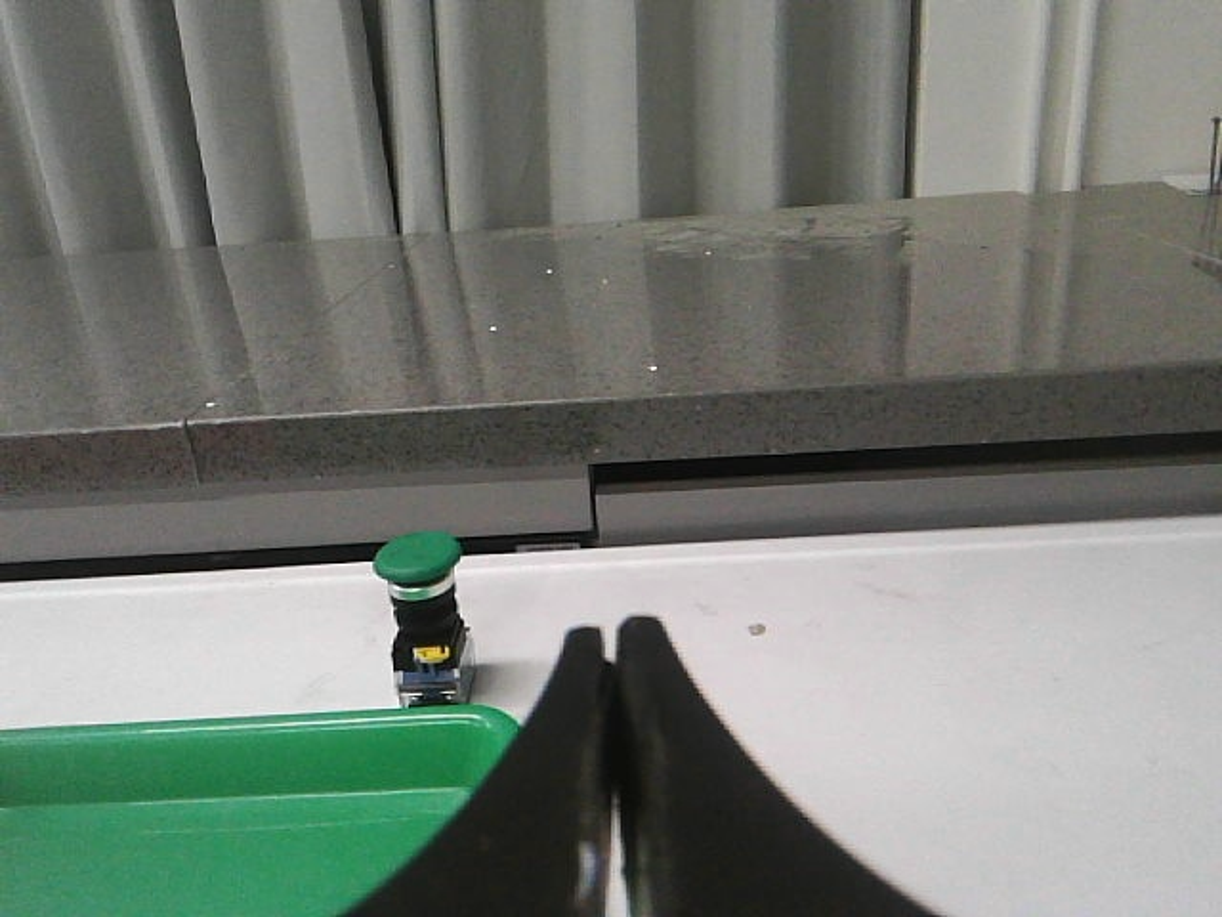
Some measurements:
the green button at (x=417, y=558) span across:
4 cm
